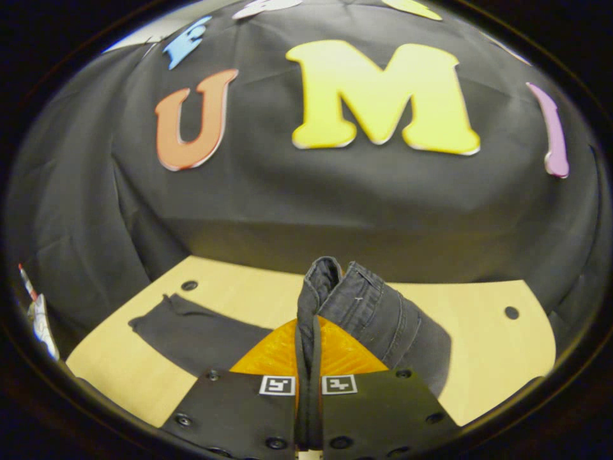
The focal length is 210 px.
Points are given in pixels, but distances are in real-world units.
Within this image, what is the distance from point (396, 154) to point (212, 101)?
17.90 inches

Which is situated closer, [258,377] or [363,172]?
[258,377]

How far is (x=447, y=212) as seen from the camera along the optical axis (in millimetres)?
339

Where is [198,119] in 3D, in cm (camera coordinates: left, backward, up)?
(27.6, -40.0, 32.4)

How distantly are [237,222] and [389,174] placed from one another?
36.4 cm

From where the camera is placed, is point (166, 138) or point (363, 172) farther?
point (166, 138)

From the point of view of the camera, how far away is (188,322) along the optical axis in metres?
0.334

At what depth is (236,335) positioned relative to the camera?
315 mm

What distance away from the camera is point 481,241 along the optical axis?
345 mm

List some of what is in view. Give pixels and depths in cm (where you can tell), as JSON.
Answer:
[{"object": "cuffs", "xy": [177, 322], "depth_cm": 32.9}, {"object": "wooden table", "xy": [490, 364]}, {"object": "waist", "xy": [372, 306]}]

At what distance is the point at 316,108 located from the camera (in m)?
0.333

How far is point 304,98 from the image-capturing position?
33.0 cm

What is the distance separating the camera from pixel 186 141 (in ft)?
1.414

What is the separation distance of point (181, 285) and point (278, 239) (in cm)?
32.5

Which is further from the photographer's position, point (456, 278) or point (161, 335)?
point (456, 278)

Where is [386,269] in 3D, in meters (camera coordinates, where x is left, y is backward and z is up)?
(-0.191, -0.452, -0.105)

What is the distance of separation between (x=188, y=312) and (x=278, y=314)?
204 millimetres

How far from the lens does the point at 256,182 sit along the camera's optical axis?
42.7 cm
